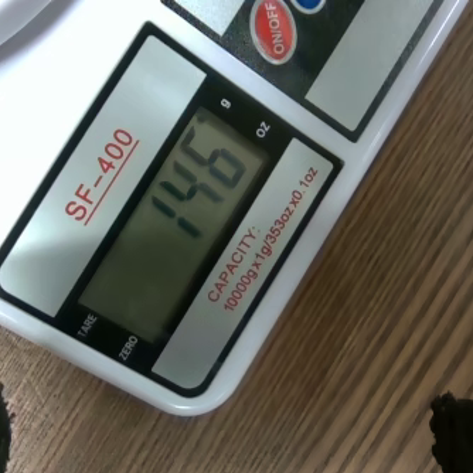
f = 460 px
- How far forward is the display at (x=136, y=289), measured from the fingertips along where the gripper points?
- The display at (x=136, y=289): 2 cm.
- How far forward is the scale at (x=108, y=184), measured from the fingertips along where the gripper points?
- The scale at (x=108, y=184): 3 cm.
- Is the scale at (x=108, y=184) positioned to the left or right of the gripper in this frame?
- Should be left.
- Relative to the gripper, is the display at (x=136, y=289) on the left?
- yes
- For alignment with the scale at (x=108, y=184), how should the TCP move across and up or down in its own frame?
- The gripper should go 3 cm to the left and 4 cm up.
